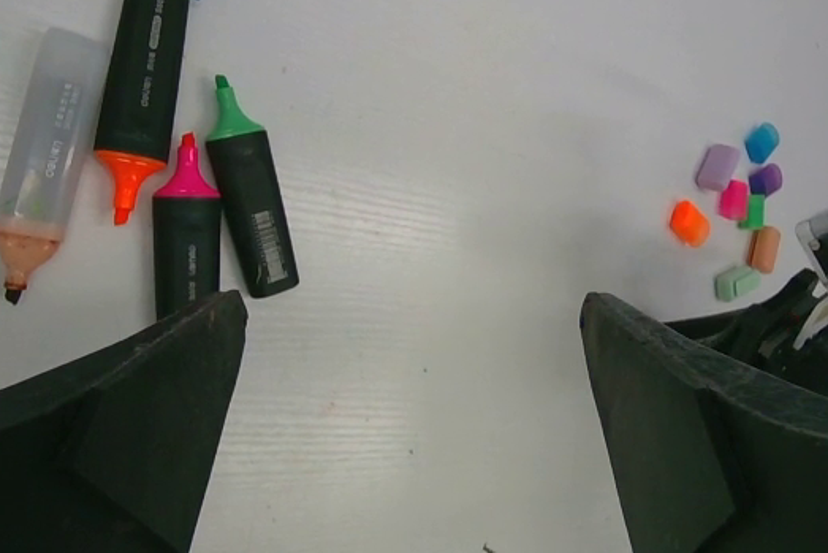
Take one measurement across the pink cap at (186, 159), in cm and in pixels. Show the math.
Actual size ≈ 2.6 cm
Endpoints: (186, 135), (186, 197)
Size in pixels = 197 - 135 = 62 px
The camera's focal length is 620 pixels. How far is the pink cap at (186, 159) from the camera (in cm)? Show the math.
Depth = focal length * actual size / size in pixels = 620 * 2.6 / 62 = 26.0 cm
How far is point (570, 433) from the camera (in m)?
0.417
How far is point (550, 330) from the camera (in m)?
0.404
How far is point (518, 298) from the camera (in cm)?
38.7
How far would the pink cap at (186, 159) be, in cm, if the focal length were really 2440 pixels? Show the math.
Depth = focal length * actual size / size in pixels = 2440 * 2.6 / 62 = 102.3 cm
